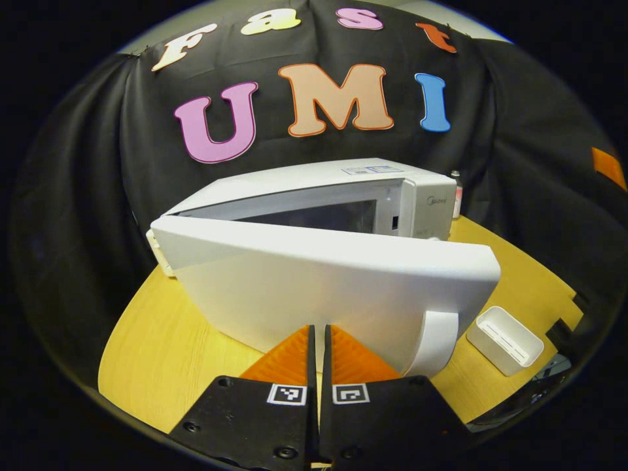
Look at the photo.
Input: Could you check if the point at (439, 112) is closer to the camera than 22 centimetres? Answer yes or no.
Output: no
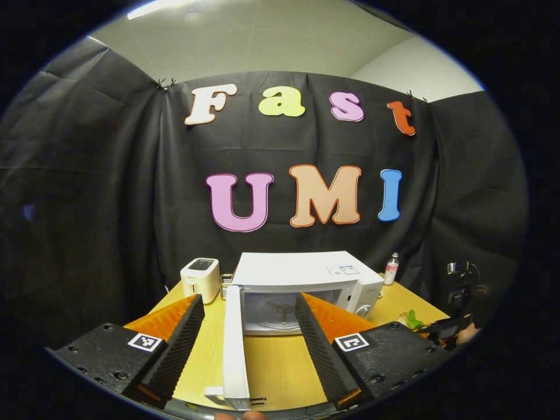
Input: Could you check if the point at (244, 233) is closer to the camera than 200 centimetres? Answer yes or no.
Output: yes
